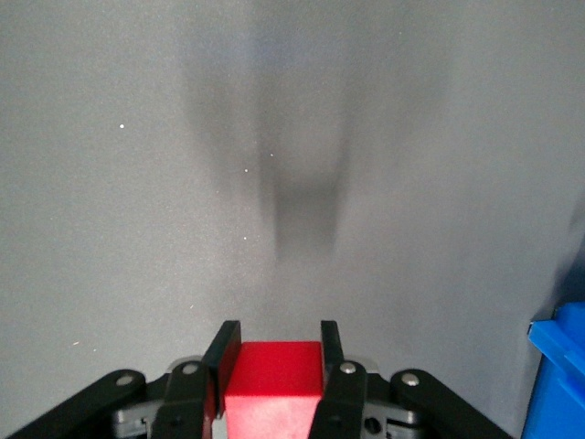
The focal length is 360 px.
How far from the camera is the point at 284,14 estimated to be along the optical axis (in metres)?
0.181

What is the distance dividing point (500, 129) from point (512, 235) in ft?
0.247

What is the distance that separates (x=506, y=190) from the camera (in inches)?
9.09

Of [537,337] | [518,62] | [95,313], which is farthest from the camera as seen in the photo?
[537,337]

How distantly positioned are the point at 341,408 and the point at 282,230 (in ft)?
0.462

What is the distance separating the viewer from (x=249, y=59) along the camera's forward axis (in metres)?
0.186

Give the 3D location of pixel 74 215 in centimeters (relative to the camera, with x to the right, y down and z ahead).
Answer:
(-12.7, -0.3, 20.3)

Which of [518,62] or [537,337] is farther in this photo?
[537,337]

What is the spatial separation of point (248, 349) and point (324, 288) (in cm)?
10.4

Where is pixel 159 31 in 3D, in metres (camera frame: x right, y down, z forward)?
(-0.068, -0.095, 0.176)

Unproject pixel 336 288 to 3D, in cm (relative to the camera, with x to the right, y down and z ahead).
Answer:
(2.9, 4.6, 24.1)

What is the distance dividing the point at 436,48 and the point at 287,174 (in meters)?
0.109

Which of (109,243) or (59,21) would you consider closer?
(59,21)

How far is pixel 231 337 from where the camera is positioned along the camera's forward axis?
144 mm

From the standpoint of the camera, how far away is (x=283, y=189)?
21.3cm

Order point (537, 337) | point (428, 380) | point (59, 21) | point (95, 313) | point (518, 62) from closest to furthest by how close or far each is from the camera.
point (428, 380), point (59, 21), point (518, 62), point (95, 313), point (537, 337)

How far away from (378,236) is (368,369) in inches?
4.60

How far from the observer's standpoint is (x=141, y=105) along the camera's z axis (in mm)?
187

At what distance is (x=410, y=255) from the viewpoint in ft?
0.784

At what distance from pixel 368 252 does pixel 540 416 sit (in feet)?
0.684

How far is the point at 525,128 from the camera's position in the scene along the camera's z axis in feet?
0.715

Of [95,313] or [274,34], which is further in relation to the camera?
[95,313]

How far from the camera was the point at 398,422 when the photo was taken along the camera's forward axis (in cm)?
10.3
